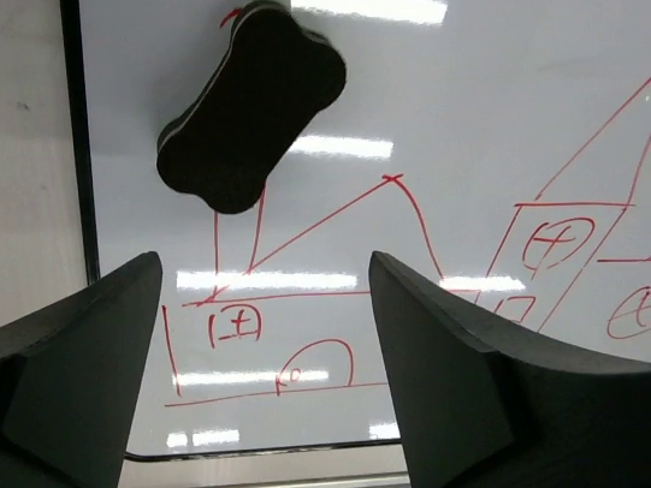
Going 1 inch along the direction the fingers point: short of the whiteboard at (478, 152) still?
Yes

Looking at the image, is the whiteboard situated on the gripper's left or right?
Right

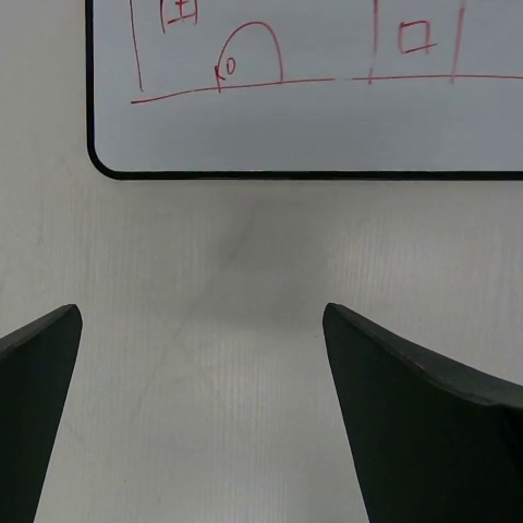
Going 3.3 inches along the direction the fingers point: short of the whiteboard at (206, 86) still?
Yes

